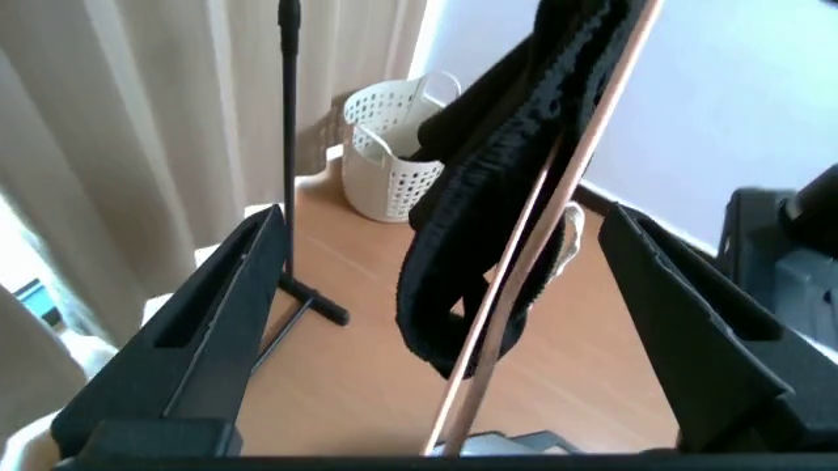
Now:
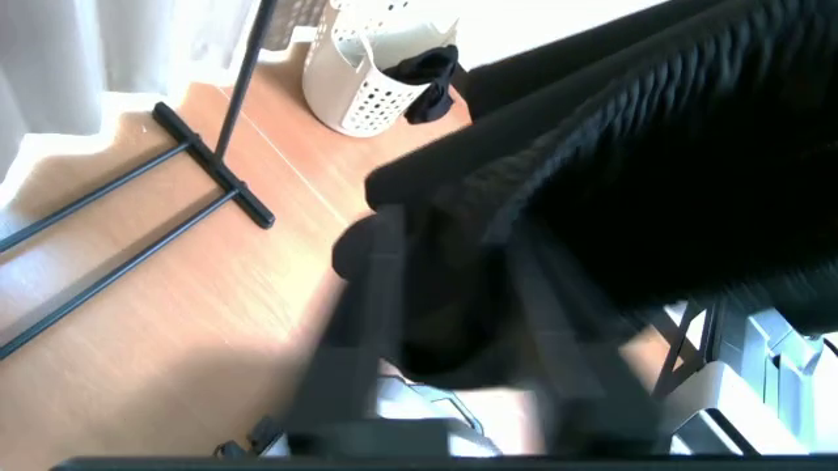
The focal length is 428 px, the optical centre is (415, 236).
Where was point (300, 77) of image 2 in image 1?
[342, 188]
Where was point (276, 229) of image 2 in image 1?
[353, 323]
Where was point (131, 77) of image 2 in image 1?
[212, 235]
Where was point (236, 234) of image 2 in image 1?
[319, 338]
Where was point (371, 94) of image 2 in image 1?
[401, 181]
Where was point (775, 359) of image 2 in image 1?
[826, 295]
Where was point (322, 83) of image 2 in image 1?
[359, 186]
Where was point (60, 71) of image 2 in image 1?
[161, 245]
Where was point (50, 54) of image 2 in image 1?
[152, 235]
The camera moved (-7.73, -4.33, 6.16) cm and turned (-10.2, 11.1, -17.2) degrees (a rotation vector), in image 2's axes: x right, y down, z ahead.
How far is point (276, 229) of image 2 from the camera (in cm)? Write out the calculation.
Same point in image 1: (353, 323)
Lens distortion: small
Corrected for the turn = (353, 323) rotated by (10.2, -11.1, 17.2) degrees = (255, 213)
Parallax in x = 255 - 276 = -21 px
Pixels from centre = 255 - 415 = -160 px
Depth = (focal length * move right - pixels from centre * move ahead) / parallax = (428 * (-7.73) - (-160) * 6.16) / (-21) = (-3308.44 - (-985.6)) / (-21) = -2322.84 / (-21) = 110.6 cm
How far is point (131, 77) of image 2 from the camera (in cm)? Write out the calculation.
Same point in image 1: (212, 235)
Lens distortion: small
Corrected for the turn = (212, 235) rotated by (10.2, -11.1, 17.2) degrees = (115, 70)
Parallax in x = 115 - 131 = -16 px
Pixels from centre = 115 - 415 = -300 px
Depth = (focal length * move right - pixels from centre * move ahead) / parallax = (428 * (-7.73) - (-300) * 6.16) / (-16) = (-3308.44 - (-1848)) / (-16) = -1460.44 / (-16) = 91.3 cm
